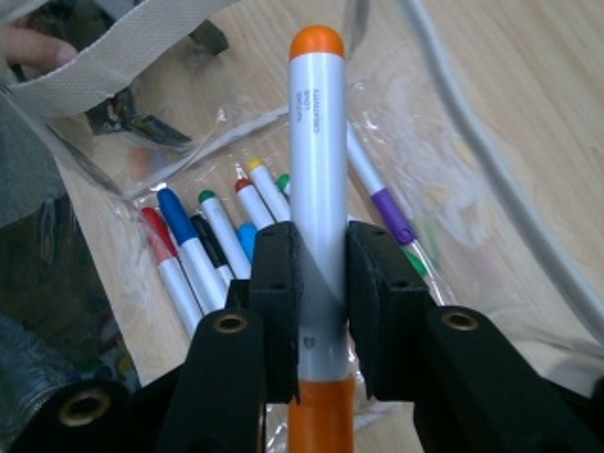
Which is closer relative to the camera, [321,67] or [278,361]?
[278,361]

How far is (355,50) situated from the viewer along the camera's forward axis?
0.373m

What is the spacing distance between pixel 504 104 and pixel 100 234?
36.0 centimetres

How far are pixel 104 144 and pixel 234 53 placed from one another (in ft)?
0.459

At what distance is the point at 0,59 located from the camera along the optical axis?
5.70 inches

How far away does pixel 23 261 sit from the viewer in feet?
1.337

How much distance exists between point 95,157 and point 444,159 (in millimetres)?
294

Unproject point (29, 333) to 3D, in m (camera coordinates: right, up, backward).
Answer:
(-0.251, -0.098, -0.364)

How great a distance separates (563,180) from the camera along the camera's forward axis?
1.152 feet

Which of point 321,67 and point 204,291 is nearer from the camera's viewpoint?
point 321,67

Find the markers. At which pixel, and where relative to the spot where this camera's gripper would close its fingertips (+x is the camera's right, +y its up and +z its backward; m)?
(191, 236), offset (-0.087, -0.001, -0.192)

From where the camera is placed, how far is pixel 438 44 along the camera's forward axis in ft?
1.236

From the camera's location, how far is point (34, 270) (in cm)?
40.3

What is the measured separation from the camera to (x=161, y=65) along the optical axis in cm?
36.3

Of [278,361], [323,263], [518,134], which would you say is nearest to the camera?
[278,361]

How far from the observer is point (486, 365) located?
6.1cm

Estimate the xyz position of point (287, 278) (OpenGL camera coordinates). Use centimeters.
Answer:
(-0.3, -1.0, -7.9)

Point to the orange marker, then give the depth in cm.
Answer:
(316, 180), 10.8 cm

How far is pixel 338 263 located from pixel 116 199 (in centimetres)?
27.7
